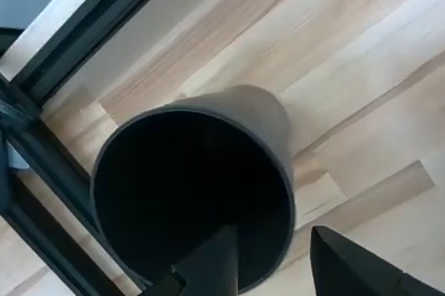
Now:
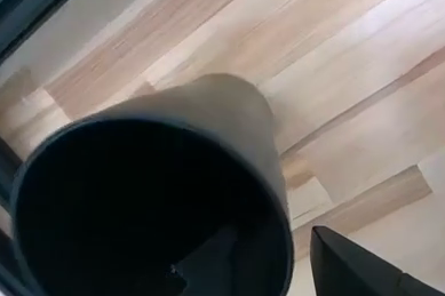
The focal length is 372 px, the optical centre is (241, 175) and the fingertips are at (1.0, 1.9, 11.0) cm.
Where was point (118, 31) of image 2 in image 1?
[158, 54]
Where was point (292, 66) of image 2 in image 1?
[304, 78]
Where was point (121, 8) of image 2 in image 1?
[162, 35]
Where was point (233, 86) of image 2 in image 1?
[254, 94]
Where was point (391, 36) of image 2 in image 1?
[388, 49]
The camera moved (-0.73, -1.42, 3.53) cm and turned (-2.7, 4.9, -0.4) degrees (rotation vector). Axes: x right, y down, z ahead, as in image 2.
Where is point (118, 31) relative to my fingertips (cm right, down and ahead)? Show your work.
Match in image 1: (158, 54)
Lens distortion: small
Corrected for the turn = (158, 54) rotated by (2.7, -4.9, 0.4) degrees = (123, 30)
Shift in x = 123 - 118 = 5 px, too small to triangulate
Depth by eye ~ 20.9 cm
Right of the camera = (x - centre x) * depth / focal length = (118 - 241) * 20.9 / 372 = -6.9 cm
Down from the camera = (y - centre y) * depth / focal length = (31 - 175) * 20.9 / 372 = -8.1 cm
Offset = (right, down, depth) - fingertips = (-6.9, -8.1, 20.9) - (1.0, 1.9, 11.0) = (-7.9, -10.0, 9.9) cm
Between the fingers? no
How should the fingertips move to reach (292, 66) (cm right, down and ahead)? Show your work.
Match in image 1: (304, 78)
Lens distortion: small
Corrected for the turn = (304, 78) rotated by (2.7, -4.9, 0.4) degrees = (273, 61)
Shift in x = 273 - 292 = -19 px
Pixels from centre = 273 - 241 = 32 px
Depth = (focal length * move right - pixels from centre * move ahead) / shift = (372 * (-0.73) - 32 * 3.53) / (-19) = (-271.56 - 112.96) / (-19) = -384.52 / (-19) = 20.2 cm
Right of the camera = (x - centre x) * depth / focal length = (292 - 241) * 20.2 / 372 = 2.8 cm
Down from the camera = (y - centre y) * depth / focal length = (66 - 175) * 20.2 / 372 = -5.9 cm
Offset = (right, down, depth) - fingertips = (2.8, -5.9, 20.2) - (1.0, 1.9, 11.0) = (1.8, -7.8, 9.2) cm
Between the fingers? no
